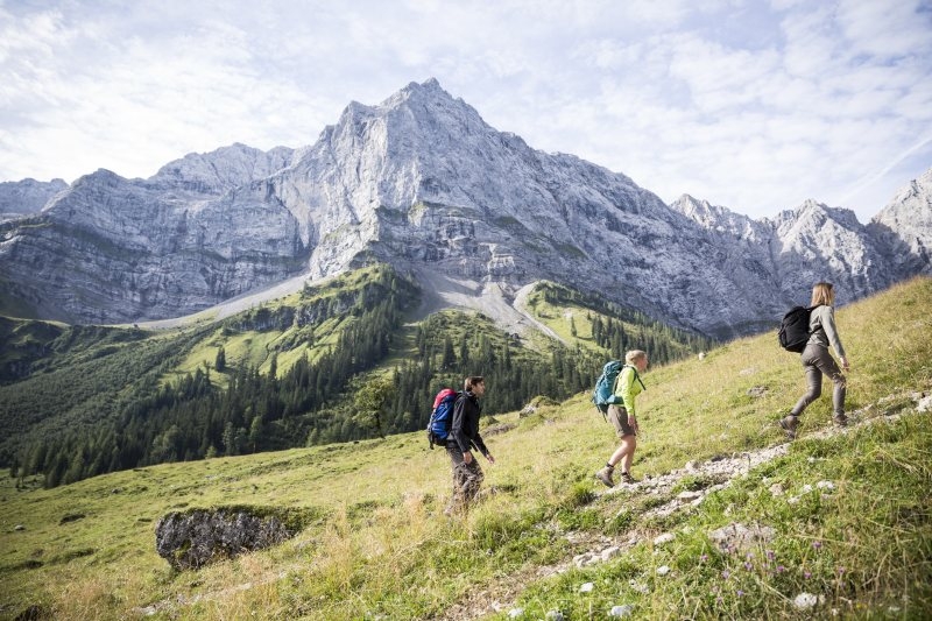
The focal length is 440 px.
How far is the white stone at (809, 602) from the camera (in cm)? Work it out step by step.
Edges: (792, 600), (824, 600)
Actual size ≈ 31.4 cm
Size in pixels = 824 − 792 = 32 px
Depth = focal length × actual size ÷ size in pixels = 440 × 31.4 ÷ 32 = 431.8 cm
